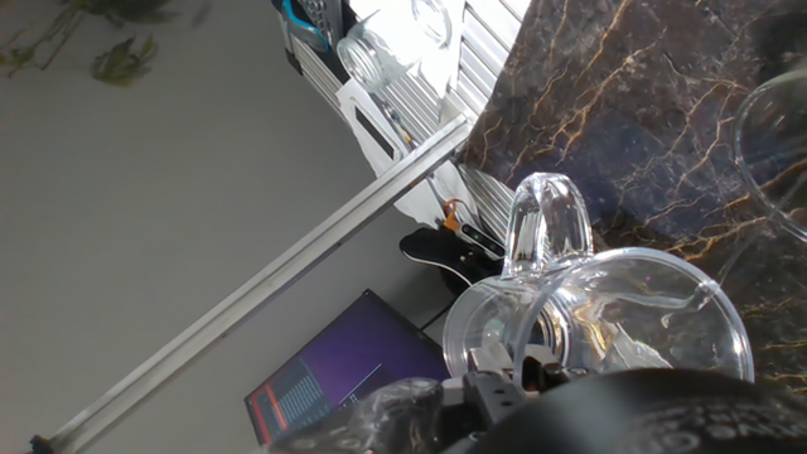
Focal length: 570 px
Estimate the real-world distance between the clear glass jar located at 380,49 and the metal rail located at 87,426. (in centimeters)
about 46.3 cm
